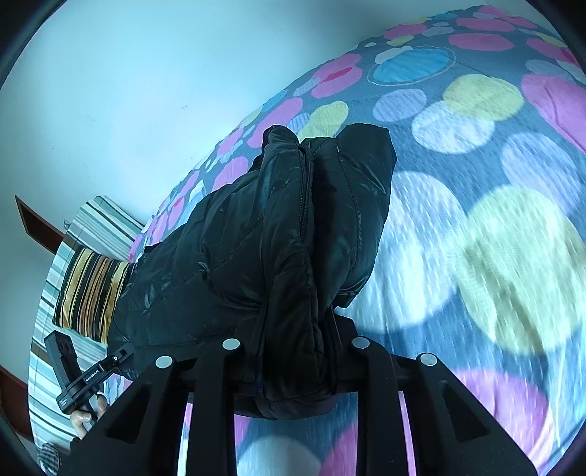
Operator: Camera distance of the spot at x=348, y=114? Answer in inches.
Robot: ~10.6 in
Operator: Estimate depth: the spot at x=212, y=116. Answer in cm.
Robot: ~63.3 cm
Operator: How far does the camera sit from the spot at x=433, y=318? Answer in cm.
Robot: ~10.7 cm
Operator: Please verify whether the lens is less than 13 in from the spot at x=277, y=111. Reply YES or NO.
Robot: NO
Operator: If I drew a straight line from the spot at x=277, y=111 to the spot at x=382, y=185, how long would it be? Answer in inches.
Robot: ~17.4 in
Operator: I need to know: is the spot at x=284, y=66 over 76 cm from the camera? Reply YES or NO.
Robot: NO
